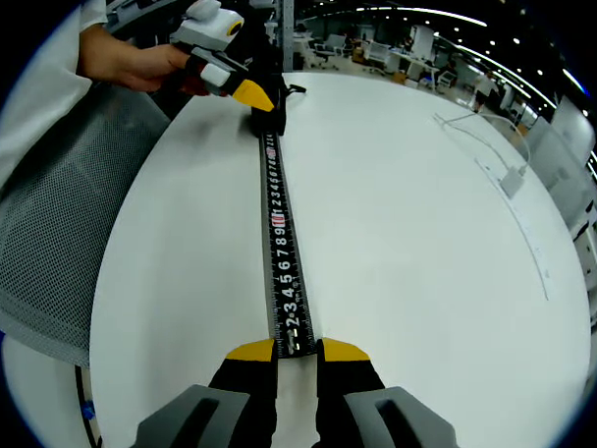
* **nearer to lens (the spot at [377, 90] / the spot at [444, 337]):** spot at [444, 337]
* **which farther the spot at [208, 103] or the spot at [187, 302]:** spot at [208, 103]
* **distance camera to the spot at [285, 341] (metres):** 0.107
